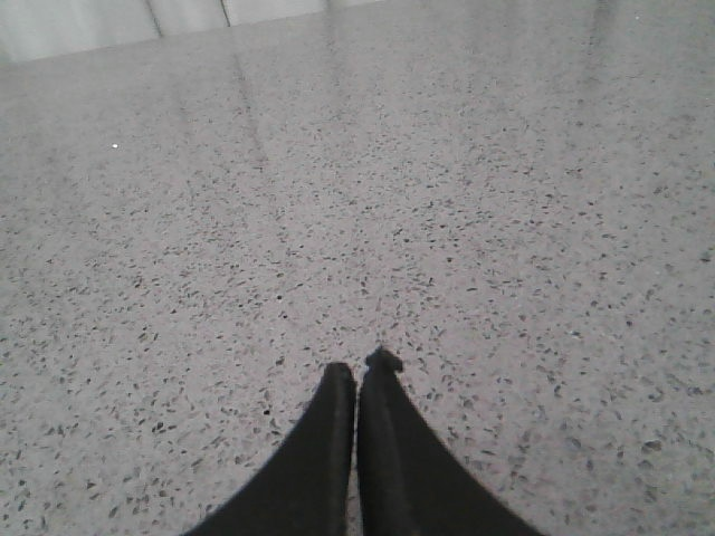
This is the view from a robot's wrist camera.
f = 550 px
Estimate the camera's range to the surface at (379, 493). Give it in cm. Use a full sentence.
The distance between the lens and the surface at (379, 493) is 7.8 centimetres.
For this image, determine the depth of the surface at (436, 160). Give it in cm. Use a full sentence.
The range from the camera to the surface at (436, 160) is 28.2 centimetres.
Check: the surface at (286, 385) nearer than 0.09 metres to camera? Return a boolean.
False
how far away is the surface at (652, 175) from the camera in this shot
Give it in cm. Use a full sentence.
From the viewpoint of this photo, the surface at (652, 175) is 24.2 centimetres away.
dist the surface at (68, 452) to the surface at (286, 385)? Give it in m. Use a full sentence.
Measured in 3D, the distance from the surface at (68, 452) to the surface at (286, 385) is 0.067 metres.
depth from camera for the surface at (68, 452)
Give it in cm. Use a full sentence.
The z-distance from the camera to the surface at (68, 452) is 16.7 centimetres.
